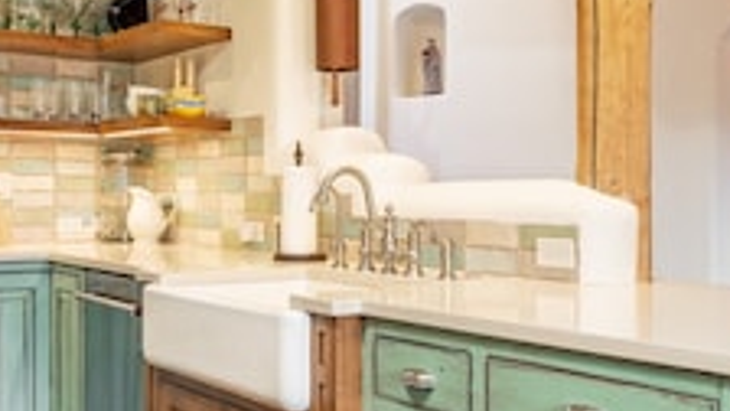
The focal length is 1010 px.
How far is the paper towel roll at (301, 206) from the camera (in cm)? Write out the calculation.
Opposite edges: (298, 165), (298, 259)
Real size: about 30.3 cm
Size in the image = 259 - 165 = 94 px
Depth = focal length * real size / size in the image = 1010 * 30.3 / 94 = 325.6 cm
